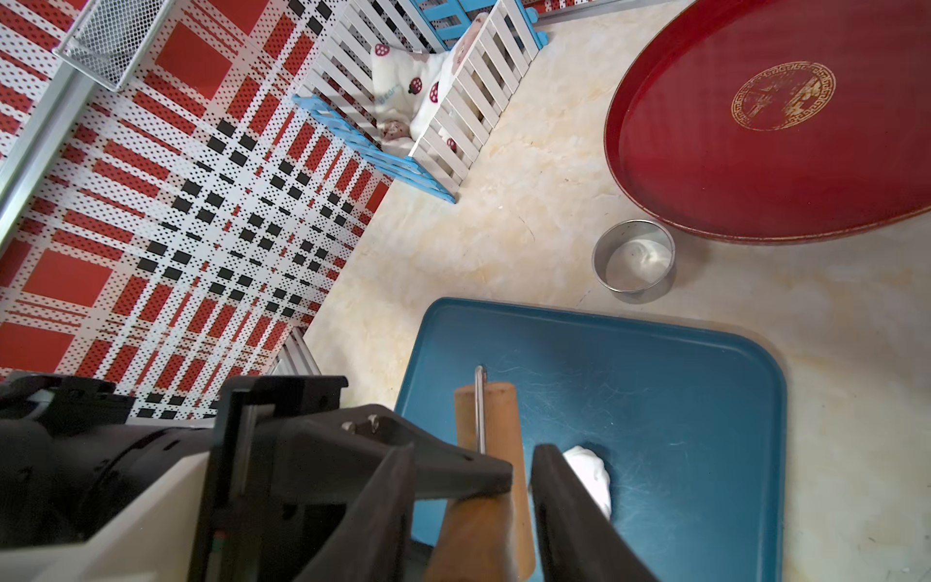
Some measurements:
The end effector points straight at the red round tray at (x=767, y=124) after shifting 10.9 in right and 3.1 in up.
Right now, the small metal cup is 12.3 in from the gripper tips.
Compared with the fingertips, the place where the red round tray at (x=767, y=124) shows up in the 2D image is higher.
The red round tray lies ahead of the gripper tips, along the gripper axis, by 10.8 in.
